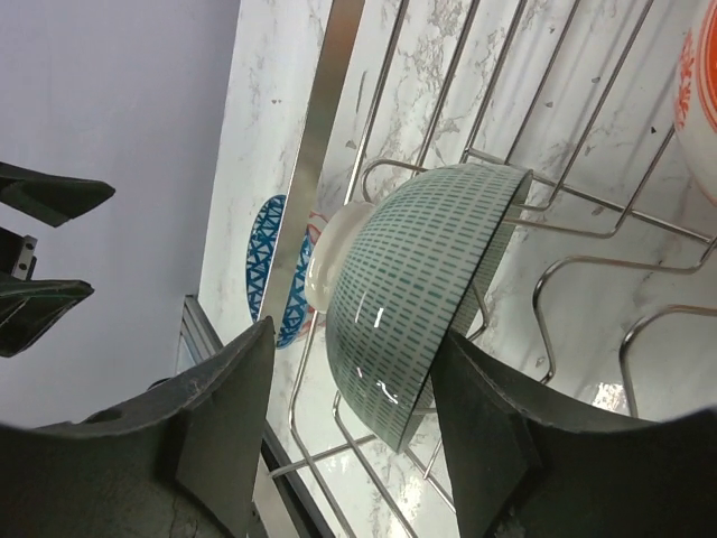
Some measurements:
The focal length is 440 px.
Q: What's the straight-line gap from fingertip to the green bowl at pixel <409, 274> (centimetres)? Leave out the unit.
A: 3.8
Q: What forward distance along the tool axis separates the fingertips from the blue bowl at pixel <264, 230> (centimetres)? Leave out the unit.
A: 19.1
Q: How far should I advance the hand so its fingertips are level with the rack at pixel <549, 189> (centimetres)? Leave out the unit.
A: 8.9
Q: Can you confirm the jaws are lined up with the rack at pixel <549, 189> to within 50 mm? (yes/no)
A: No.
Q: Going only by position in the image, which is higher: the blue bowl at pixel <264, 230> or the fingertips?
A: The blue bowl at pixel <264, 230>.
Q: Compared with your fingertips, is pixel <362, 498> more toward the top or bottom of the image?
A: Bottom.
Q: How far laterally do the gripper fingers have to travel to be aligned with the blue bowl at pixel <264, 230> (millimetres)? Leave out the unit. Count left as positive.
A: +76
